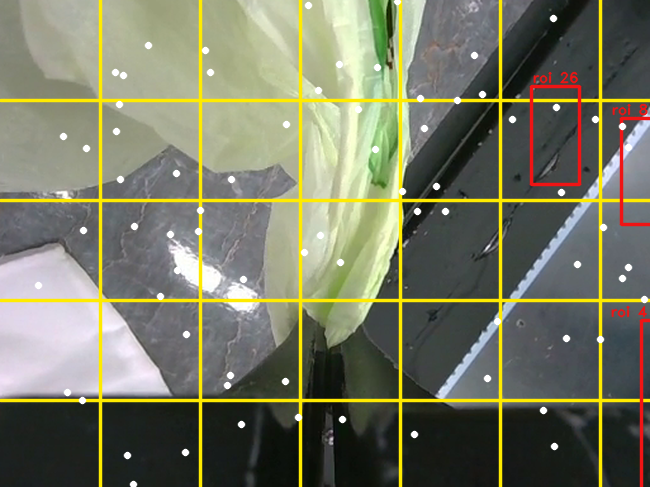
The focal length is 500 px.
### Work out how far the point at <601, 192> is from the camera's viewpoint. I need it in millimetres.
413 millimetres

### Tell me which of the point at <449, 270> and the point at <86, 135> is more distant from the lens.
the point at <449, 270>

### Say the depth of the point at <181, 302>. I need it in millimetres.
303 millimetres

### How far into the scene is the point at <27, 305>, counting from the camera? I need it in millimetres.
263 millimetres

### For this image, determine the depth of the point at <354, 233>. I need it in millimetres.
111 millimetres

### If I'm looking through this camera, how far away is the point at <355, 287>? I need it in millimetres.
112 millimetres

